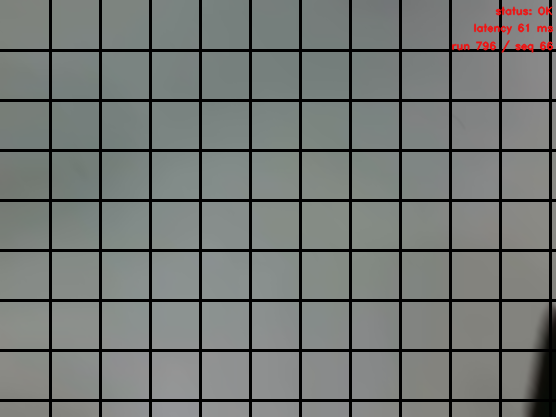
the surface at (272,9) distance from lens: 0.436 metres
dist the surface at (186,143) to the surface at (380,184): 0.085 metres
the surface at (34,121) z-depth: 0.390 metres
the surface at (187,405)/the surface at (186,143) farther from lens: the surface at (186,143)
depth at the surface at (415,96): 0.410 metres
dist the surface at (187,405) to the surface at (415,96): 0.175 metres
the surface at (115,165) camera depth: 0.381 metres
